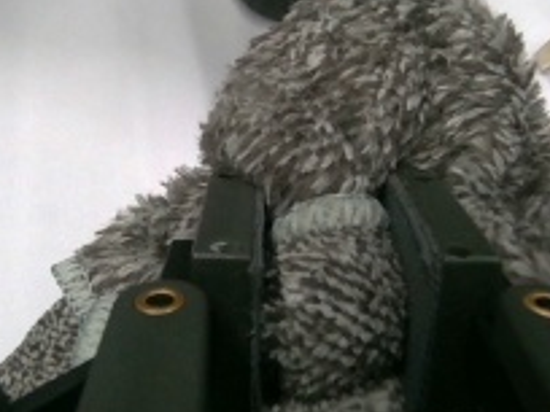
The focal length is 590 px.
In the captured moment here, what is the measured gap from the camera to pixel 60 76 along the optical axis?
274 mm

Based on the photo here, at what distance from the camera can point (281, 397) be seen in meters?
0.09

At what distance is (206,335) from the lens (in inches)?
2.60

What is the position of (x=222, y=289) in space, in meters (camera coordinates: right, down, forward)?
(-0.007, 0.011, 0.077)

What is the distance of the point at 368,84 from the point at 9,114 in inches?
8.48

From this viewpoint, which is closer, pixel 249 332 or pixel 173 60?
pixel 249 332

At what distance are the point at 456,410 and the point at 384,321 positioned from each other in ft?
0.05

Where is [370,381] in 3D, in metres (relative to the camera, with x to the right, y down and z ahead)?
(0.014, 0.025, 0.087)

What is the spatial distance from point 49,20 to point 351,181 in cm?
25.3

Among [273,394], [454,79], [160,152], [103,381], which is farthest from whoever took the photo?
[160,152]

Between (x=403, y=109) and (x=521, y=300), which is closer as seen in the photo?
(x=521, y=300)

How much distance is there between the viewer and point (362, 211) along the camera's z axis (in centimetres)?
9.3

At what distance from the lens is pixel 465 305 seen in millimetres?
77

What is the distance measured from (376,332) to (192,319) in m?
0.03

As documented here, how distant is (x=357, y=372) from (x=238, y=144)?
41 mm

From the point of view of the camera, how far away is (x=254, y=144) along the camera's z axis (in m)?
0.10

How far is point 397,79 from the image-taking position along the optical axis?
97mm

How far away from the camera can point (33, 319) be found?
0.21 metres

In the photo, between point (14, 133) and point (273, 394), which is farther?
point (14, 133)

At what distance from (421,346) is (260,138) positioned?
0.134 ft

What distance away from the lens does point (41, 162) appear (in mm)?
249

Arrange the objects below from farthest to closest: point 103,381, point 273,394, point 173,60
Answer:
1. point 173,60
2. point 273,394
3. point 103,381

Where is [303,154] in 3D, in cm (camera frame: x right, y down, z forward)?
(0.5, -0.8, 9.5)
